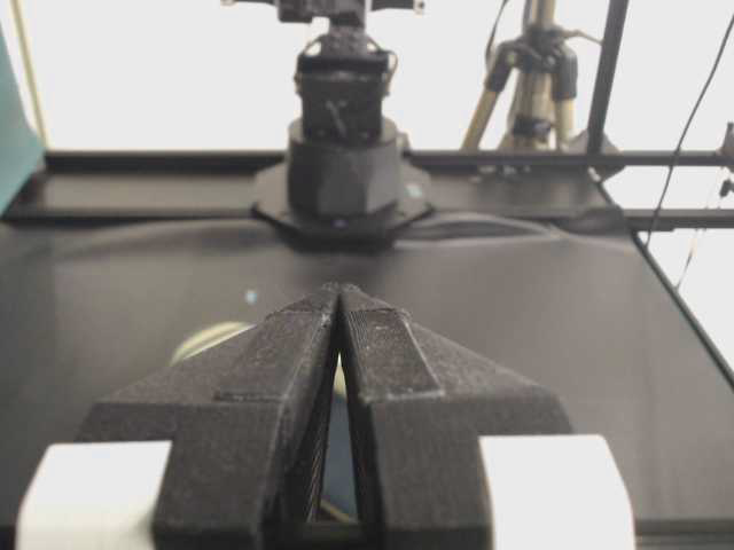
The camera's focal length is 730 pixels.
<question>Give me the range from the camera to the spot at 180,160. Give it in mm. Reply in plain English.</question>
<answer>Relative to the camera, the spot at 180,160 sits at a depth of 944 millimetres.</answer>
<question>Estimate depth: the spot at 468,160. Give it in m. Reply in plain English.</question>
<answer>The distance between the lens and the spot at 468,160 is 0.937 metres.</answer>
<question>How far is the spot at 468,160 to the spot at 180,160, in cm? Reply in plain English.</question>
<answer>The estimated distance from the spot at 180,160 to the spot at 468,160 is 37.1 centimetres.</answer>
